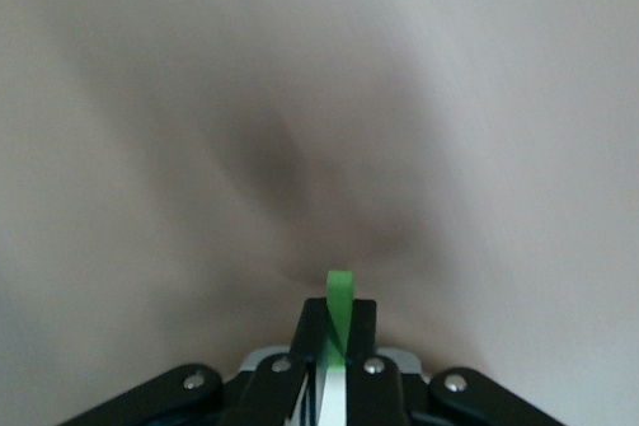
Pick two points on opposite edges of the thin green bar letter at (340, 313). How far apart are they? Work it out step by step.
Physical size ≈ 3.1 cm
Edges: (340, 271), (340, 366)
Size in the image = 366 − 271 = 95 px
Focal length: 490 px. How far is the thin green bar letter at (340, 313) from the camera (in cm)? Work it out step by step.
Distance = focal length × physical size ÷ size in the image = 490 × 3.1 ÷ 95 = 16.0 cm
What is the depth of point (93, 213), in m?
0.192
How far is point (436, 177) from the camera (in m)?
0.194
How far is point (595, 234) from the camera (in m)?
0.200
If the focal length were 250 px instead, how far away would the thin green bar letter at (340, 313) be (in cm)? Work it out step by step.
Distance = focal length × physical size ÷ size in the image = 250 × 3.1 ÷ 95 = 8.2 cm
